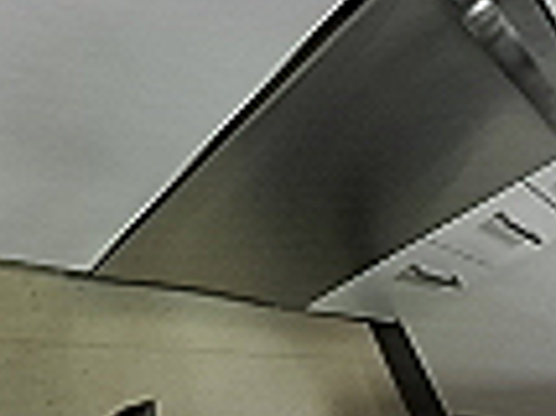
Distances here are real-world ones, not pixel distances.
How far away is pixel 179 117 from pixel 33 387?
1.704ft

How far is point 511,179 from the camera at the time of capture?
38.43 inches

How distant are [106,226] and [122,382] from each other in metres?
0.322

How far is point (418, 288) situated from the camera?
1.415m

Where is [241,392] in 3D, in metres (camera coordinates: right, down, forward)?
(-0.083, 0.417, 1.051)

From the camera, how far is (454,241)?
1203 millimetres

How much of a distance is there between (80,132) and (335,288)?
81.2 centimetres

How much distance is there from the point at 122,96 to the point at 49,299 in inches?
19.40

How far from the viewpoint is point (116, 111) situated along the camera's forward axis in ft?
1.820

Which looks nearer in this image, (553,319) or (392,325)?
(553,319)

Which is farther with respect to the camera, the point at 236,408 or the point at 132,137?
the point at 236,408

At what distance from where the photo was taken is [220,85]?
569 mm

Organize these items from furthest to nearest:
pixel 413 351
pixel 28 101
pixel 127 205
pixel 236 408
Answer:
pixel 413 351 → pixel 236 408 → pixel 127 205 → pixel 28 101

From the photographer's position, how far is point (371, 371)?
1511 millimetres

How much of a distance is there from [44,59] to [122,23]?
93mm

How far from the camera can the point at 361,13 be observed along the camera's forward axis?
53.5 centimetres

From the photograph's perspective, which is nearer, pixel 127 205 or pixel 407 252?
pixel 127 205

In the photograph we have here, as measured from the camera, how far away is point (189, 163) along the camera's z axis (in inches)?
26.26

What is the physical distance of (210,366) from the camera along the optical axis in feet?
3.377

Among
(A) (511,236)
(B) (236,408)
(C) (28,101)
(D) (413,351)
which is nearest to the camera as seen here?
(C) (28,101)

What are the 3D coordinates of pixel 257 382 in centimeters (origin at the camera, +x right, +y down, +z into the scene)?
(-5.0, 41.3, 110.7)

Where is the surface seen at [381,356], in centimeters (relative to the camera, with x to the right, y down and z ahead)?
(34.3, 49.8, 161.6)

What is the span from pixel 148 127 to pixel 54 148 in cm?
12.0
